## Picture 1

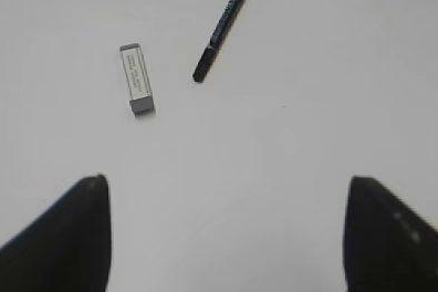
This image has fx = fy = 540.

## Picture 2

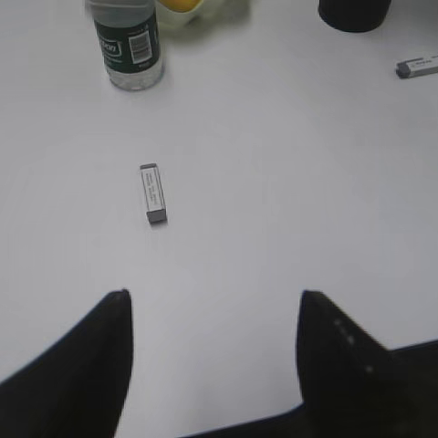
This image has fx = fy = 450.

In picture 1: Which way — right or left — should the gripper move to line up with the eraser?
Left
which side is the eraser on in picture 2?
Left
